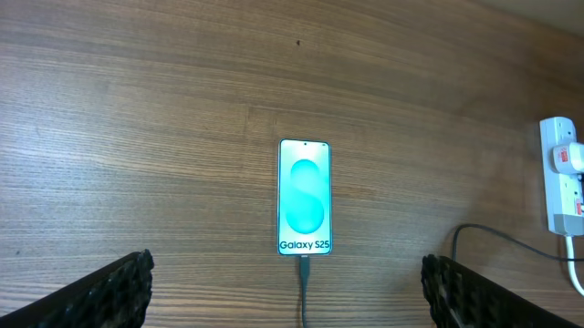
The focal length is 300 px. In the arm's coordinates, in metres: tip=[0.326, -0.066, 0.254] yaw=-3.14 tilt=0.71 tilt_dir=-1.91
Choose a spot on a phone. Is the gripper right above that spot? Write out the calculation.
Phone: at (305, 195)
Spot straight below the gripper: (227, 237)
Gap right in the image: about 0.094 m
Gap up in the image: about 0.052 m
Image right, in the arm's axes = (cos(yaw), sin(yaw)) = (cos(-3.14), sin(-3.14)) = (-1.000, -0.002)
Image up, in the arm's axes = (-sin(yaw), cos(yaw)) = (0.002, -1.000)
Move = gap right * image right + gap up * image up = 0.094 * (-1.000, -0.002) + 0.052 * (0.002, -1.000) = (-0.094, -0.052) m
Target = tip + move = (0.326, -0.066) + (-0.094, -0.052) = (0.232, -0.118) m
Distance to move = sqrt((-0.094)^2 + (-0.052)^2) = 0.107 m
Lined up (within 0.02 m)? 0.107 >= 0.02, so no
